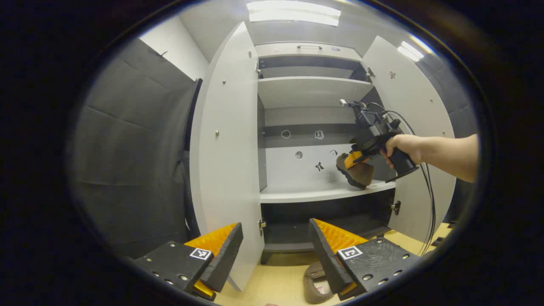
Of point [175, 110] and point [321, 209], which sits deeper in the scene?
Point [175, 110] is deeper.
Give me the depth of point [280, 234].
Roughly 15.5 inches from the viewpoint.
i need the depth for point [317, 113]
Depth: 24.3 inches.
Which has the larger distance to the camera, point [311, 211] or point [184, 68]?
Point [184, 68] is further away.
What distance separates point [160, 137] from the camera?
Depth: 29.0 inches.
